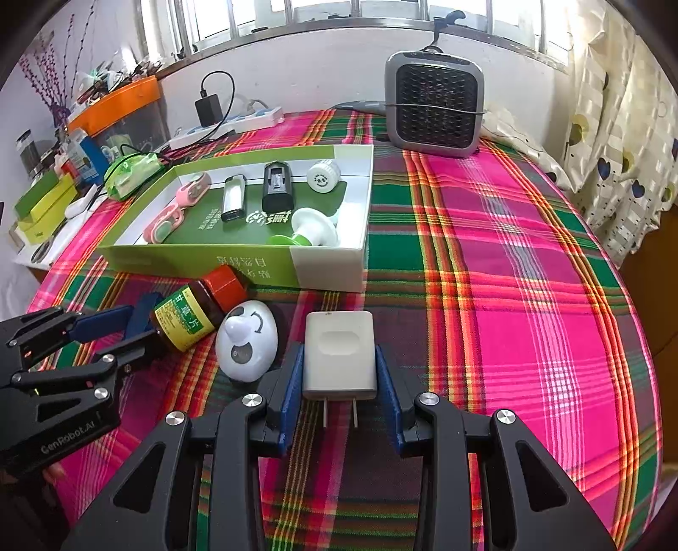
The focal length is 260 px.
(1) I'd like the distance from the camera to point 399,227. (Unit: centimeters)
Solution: 18.9 cm.
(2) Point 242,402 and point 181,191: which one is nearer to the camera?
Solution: Point 242,402 is closer.
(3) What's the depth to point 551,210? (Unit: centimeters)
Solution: Approximately 20.2 cm.
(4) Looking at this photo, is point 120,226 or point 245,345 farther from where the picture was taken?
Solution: It's point 120,226.
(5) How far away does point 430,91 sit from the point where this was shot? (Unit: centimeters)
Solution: I'd say 21.4 cm.
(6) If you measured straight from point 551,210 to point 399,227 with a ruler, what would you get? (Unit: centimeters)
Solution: Just about 19.0 cm.
